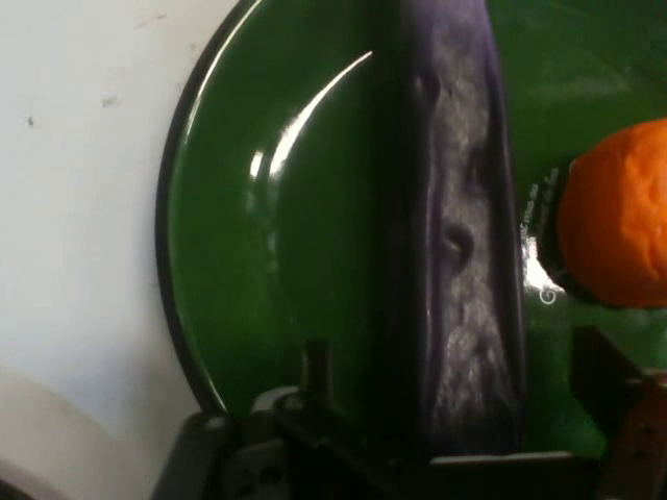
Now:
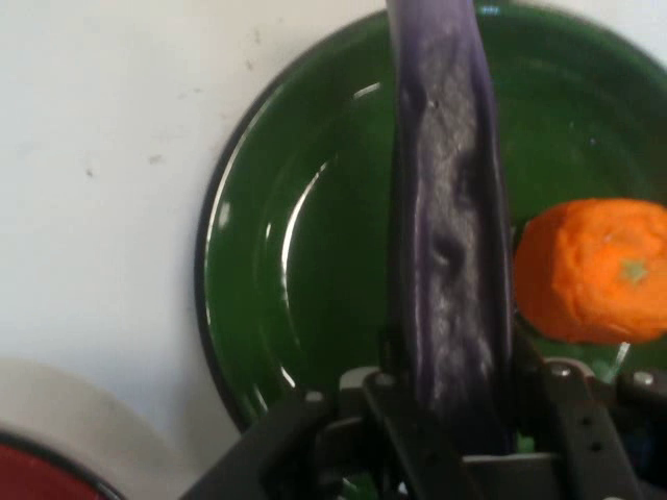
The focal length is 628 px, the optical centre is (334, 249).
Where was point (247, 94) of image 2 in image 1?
[221, 18]
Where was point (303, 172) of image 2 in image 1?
[293, 109]
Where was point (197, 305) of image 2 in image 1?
[161, 274]
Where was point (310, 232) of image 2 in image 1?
[303, 184]
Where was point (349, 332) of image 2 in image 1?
[357, 306]
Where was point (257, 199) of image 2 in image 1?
[236, 141]
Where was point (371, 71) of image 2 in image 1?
out of view
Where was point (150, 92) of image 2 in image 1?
[102, 20]
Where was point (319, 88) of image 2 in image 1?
out of view
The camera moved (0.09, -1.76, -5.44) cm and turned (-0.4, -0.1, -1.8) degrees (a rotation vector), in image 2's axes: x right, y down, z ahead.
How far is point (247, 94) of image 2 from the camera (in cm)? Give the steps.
In image 1: (221, 18)
Lens distortion: small
Corrected for the turn = (221, 18) rotated by (0.4, 0.1, 1.8) degrees = (229, 10)
Parallax in y = 10 − 94 = -84 px
Pixels from centre = 10 − 249 = -239 px
Depth = (focal length × move down − pixels from centre × move ahead) ÷ parallax = (628 × (-1.76) − (-239) × (-5.44)) ÷ (-84) = (-1105.28 − 1300.16) ÷ (-84) = -2405.44 ÷ (-84) = 28.6 cm
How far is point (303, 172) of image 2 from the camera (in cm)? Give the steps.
In image 1: (293, 109)
Lens distortion: small
Corrected for the turn = (293, 109) rotated by (0.4, 0.1, 1.8) degrees = (299, 103)
Parallax in y = 103 − 172 = -69 px
Pixels from centre = 103 − 249 = -146 px
Depth = (focal length × move down − pixels from centre × move ahead) ÷ parallax = (628 × (-1.76) − (-146) × (-5.44)) ÷ (-69) = (-1105.28 − 794.24) ÷ (-69) = -1899.52 ÷ (-69) = 27.5 cm
